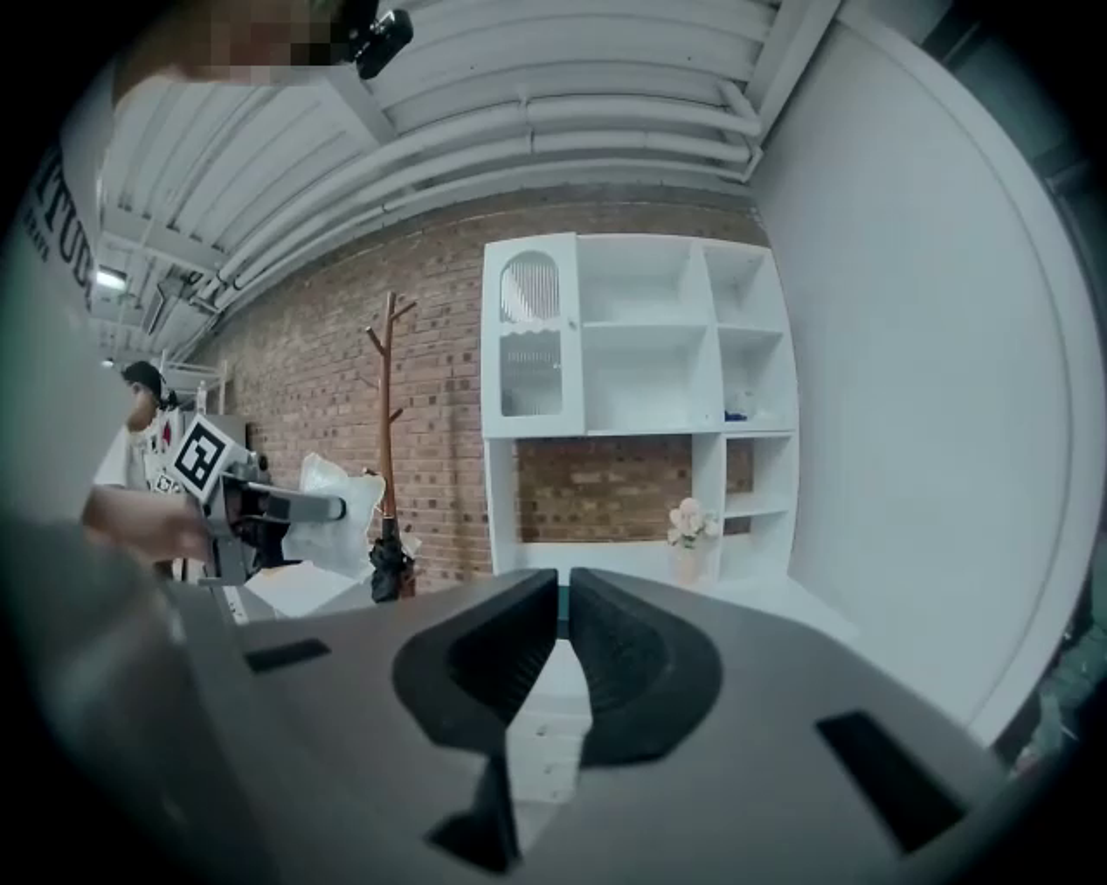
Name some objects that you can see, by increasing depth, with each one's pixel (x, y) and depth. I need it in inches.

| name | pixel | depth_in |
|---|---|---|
| wooden coat rack | [383, 344] | 26.5 |
| white cabinet | [531, 386] | 29.0 |
| flower vase | [687, 562] | 30.2 |

